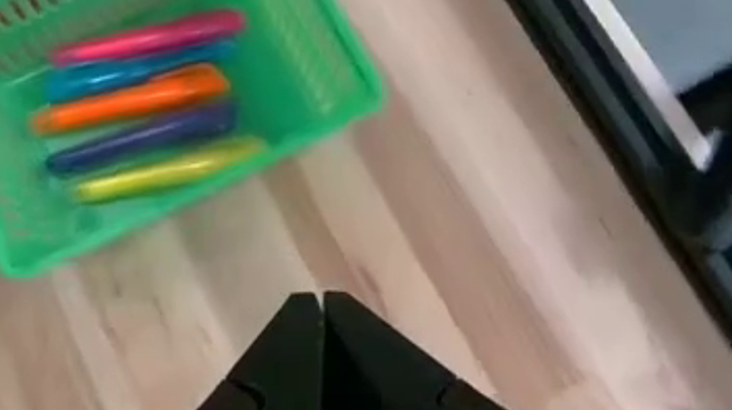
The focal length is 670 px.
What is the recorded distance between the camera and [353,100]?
26.2cm

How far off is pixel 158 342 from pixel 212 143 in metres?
0.088

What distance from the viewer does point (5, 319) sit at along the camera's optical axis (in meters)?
0.266

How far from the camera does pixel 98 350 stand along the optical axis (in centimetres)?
27.0

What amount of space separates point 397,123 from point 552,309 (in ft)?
0.343

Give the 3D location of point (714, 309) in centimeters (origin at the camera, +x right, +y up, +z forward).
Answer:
(14.6, -4.4, 30.8)

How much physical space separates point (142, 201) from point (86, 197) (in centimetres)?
2.4

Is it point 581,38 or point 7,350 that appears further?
point 581,38

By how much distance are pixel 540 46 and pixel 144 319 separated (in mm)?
216

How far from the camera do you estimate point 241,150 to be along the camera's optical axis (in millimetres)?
284

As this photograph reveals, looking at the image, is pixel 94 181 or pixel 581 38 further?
pixel 581 38

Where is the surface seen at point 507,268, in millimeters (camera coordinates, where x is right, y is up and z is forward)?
(59, -27, 301)

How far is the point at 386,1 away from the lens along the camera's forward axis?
0.320m

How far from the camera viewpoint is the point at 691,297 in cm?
30.9

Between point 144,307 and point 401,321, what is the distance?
11.0 centimetres

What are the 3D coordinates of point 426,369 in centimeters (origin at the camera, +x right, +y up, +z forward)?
(0.7, -1.9, 7.9)

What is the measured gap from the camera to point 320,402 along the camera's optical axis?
0.235 ft

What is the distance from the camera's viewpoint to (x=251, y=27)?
30.2 cm

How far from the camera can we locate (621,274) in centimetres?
30.7

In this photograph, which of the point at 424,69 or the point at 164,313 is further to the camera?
the point at 424,69

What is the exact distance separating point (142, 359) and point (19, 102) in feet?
0.417
